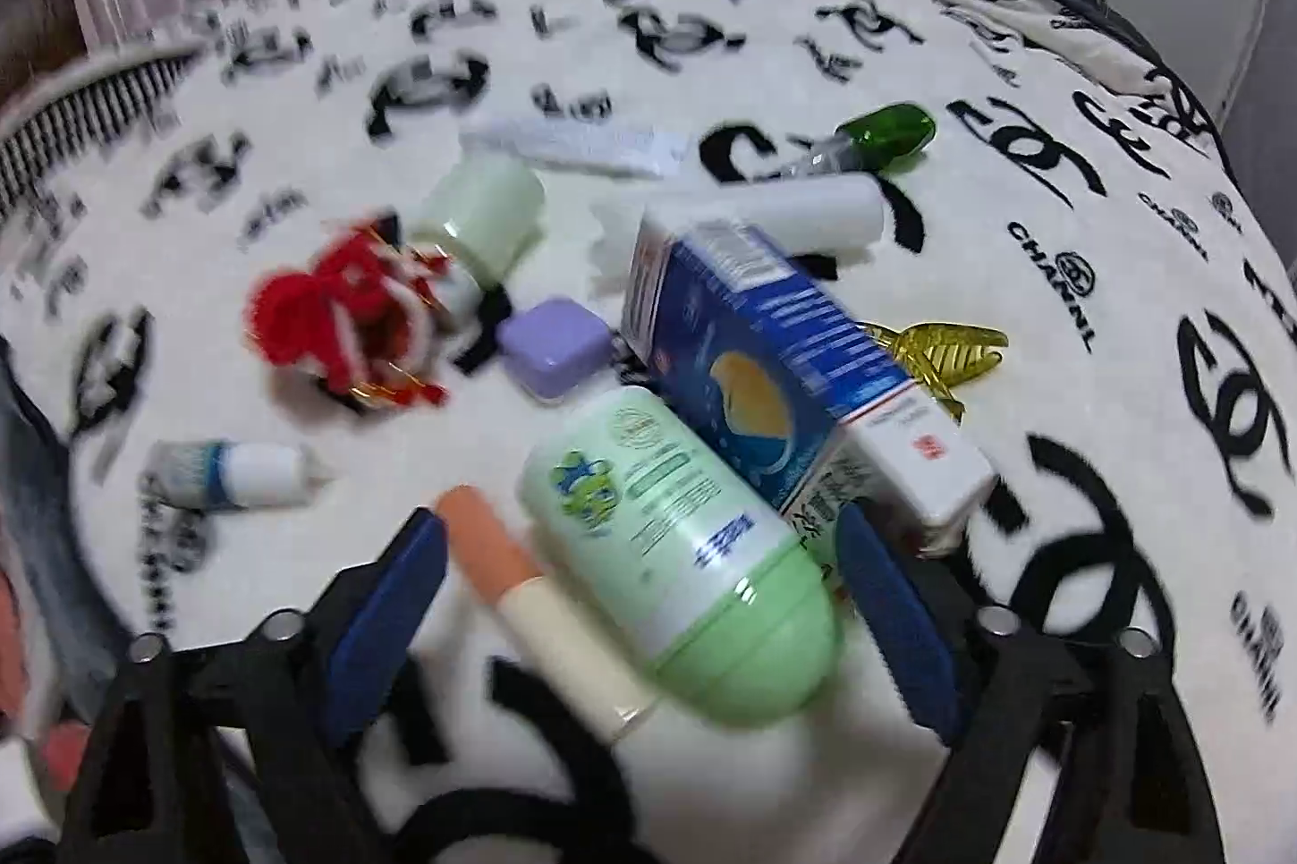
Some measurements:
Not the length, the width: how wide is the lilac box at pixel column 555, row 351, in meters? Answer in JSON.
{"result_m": 0.04}

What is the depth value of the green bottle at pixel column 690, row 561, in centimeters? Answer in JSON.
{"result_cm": 11}

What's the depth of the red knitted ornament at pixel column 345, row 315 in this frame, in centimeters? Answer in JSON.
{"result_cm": 16}

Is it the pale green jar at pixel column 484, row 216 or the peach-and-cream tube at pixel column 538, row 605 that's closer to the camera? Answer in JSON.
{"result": "peach-and-cream tube"}

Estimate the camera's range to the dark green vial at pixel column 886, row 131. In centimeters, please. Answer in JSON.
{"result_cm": 23}

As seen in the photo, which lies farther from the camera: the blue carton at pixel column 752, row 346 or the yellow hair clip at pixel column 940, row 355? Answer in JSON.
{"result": "yellow hair clip"}

